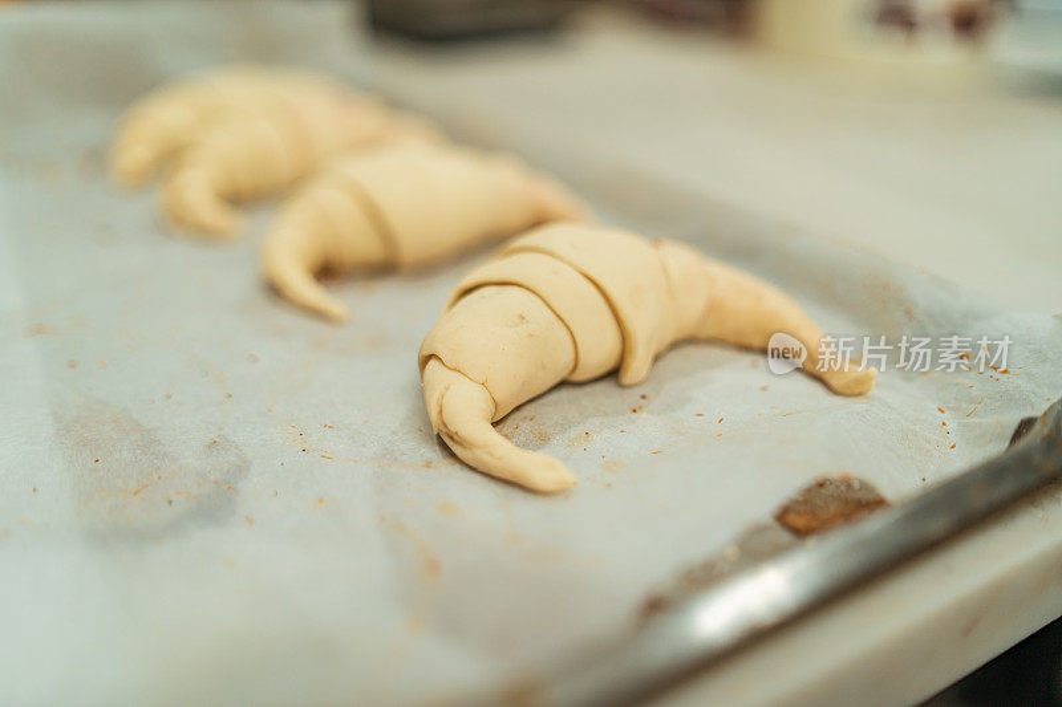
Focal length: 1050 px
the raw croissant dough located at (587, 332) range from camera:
27 cm.
